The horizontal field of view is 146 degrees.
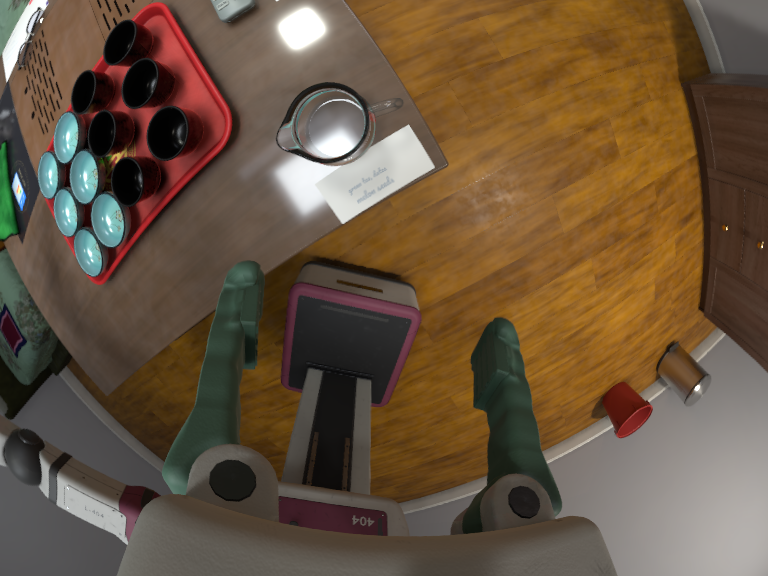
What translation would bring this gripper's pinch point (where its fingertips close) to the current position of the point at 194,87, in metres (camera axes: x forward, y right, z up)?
(0.120, -0.224, 0.254)

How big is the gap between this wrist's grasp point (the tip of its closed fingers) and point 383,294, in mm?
738

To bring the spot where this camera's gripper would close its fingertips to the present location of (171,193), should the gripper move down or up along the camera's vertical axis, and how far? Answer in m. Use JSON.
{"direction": "up", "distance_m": 0.130}

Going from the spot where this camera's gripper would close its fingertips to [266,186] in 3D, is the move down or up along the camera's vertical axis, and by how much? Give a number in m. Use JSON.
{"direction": "up", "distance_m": 0.132}

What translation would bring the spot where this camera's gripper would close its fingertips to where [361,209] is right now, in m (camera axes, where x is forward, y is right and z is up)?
(0.203, -0.022, 0.103)

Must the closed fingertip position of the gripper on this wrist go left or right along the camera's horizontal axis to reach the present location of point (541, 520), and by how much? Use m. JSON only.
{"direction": "right", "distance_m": 0.040}

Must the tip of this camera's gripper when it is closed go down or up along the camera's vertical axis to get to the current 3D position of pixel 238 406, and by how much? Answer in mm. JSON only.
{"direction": "down", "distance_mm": 18}

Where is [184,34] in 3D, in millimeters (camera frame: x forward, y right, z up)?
(221, -249, 316)

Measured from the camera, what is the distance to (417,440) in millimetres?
1479

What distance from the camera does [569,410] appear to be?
4.782 feet

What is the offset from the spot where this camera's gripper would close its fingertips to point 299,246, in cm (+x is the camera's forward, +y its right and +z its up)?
(22.0, -9.9, 6.4)

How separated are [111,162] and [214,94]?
8.20 inches

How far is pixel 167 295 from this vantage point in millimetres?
380

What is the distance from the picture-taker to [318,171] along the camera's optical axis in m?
0.317

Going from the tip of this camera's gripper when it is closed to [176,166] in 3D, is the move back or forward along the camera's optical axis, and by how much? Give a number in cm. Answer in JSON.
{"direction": "forward", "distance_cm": 16.2}

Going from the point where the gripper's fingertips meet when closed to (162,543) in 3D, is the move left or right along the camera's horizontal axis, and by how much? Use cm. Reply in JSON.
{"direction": "left", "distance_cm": 2.5}

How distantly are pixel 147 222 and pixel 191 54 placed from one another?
0.728 feet

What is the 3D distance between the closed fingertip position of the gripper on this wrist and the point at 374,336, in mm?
744

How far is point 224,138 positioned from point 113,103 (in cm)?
22.4

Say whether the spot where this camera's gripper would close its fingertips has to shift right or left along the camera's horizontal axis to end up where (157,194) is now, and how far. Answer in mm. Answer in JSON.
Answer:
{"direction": "left", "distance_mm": 298}
